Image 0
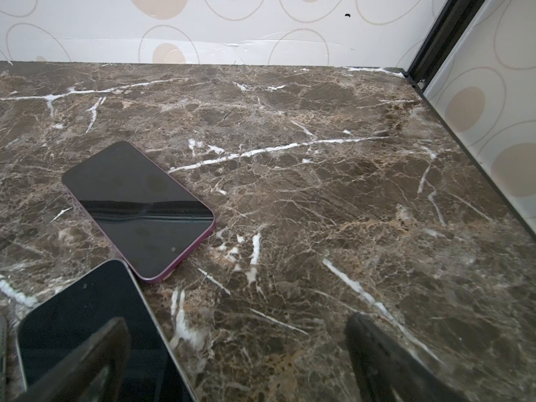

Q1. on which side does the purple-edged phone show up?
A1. left

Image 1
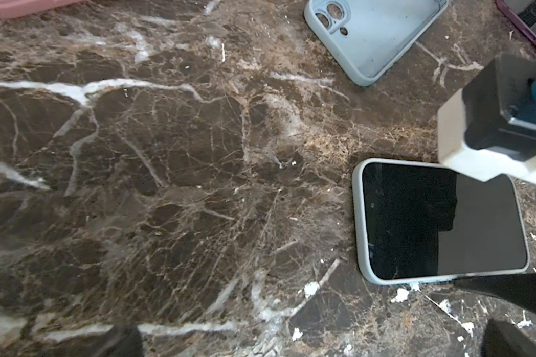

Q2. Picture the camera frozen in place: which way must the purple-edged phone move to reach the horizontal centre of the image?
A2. left

